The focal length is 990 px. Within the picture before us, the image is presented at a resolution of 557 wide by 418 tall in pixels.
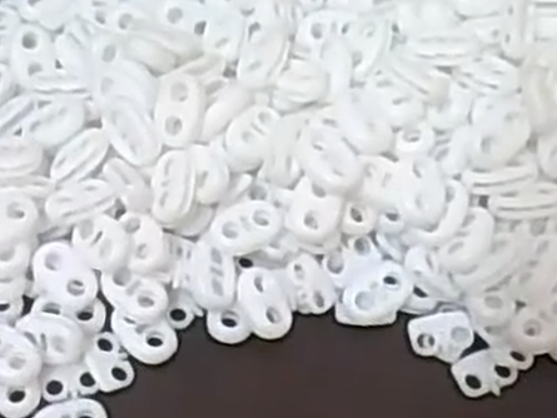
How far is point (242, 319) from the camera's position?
0.298 metres

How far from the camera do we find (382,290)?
0.305 m

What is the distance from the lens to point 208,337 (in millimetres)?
298

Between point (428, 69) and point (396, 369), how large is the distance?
92 millimetres

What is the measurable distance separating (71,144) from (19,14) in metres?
0.060

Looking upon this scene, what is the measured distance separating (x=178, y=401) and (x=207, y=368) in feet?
0.044

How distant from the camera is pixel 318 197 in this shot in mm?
299

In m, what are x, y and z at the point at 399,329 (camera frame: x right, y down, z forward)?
(0.037, 0.037, 0.310)

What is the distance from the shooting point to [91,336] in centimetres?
29.0

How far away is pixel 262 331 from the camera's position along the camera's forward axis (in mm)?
297

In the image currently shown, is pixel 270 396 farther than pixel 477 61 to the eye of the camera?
No

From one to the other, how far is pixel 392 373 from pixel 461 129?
7.7 cm

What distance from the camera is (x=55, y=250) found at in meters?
0.291

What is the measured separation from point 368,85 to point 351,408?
10.0 centimetres

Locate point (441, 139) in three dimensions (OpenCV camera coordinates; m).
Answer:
(0.049, -0.021, 0.313)

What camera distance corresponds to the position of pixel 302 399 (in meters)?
0.293

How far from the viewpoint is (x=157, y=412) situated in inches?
11.19

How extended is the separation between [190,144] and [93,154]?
0.100 ft

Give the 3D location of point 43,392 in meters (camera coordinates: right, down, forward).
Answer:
(-0.068, 0.054, 0.281)
